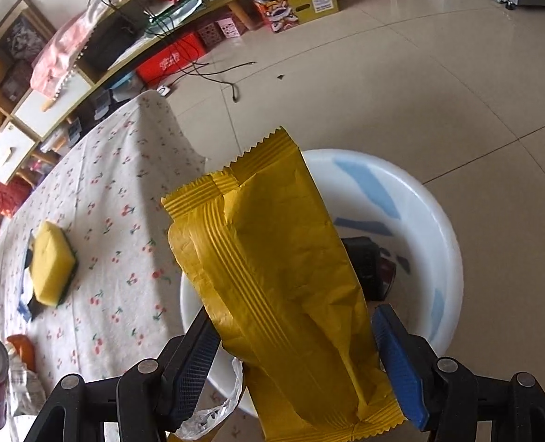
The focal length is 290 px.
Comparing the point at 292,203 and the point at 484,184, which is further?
the point at 484,184

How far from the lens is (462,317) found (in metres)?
0.371

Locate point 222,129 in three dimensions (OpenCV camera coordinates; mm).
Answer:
(-136, -247, 746)

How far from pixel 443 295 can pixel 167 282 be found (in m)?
0.194

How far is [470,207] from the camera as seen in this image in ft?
1.433

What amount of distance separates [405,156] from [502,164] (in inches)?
8.52

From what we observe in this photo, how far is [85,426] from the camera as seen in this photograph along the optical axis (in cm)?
5.0

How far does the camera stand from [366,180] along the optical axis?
0.673 ft

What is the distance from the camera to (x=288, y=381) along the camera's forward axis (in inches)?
3.41

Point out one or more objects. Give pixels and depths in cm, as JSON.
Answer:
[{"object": "yellow snack wrapper", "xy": [277, 281], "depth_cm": 9.1}, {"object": "white basin", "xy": [445, 234], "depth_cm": 14.9}]

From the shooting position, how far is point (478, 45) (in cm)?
60.0

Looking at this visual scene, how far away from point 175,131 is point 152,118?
7.9 centimetres

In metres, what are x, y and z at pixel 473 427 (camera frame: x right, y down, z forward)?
(0.044, 0.047, 0.040)

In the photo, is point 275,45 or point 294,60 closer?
point 294,60

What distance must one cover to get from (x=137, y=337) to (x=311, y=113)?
2.021 ft

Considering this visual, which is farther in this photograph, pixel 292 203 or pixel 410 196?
pixel 410 196

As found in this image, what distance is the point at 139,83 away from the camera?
3.361 feet

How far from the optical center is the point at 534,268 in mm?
345
